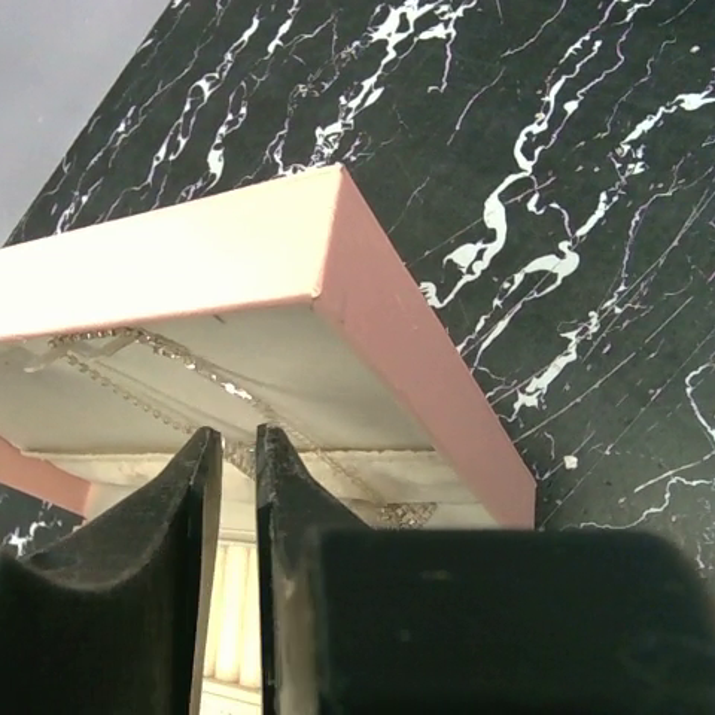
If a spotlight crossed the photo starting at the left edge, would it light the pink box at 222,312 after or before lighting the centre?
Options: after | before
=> before
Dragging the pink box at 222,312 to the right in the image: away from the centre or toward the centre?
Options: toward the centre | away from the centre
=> toward the centre
